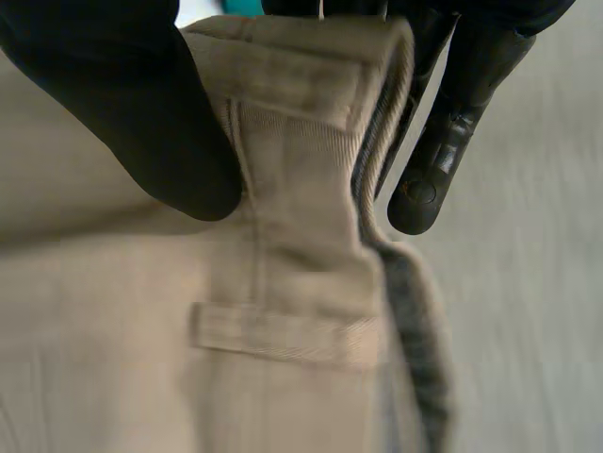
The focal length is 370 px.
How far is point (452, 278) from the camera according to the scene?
0.571 metres

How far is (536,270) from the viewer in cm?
52.6

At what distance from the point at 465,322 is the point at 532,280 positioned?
0.110 meters

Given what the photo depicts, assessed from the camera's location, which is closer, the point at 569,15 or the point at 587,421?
the point at 587,421

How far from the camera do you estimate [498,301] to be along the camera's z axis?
1.769 feet

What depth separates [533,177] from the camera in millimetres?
548

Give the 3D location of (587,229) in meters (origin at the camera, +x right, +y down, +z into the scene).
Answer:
(0.400, 0.009, 0.509)

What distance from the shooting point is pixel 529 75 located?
22.66 inches

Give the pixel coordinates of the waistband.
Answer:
(311, 105)

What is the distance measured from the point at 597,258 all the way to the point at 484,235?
141 mm

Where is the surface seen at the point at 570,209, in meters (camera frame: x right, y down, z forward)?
(0.386, -0.019, 0.521)

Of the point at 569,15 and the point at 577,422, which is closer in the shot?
the point at 577,422

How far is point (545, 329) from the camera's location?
20.06 inches

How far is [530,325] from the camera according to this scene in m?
0.517

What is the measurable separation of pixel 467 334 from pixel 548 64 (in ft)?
1.415

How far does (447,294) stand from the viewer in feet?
1.871

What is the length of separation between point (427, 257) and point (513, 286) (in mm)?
127
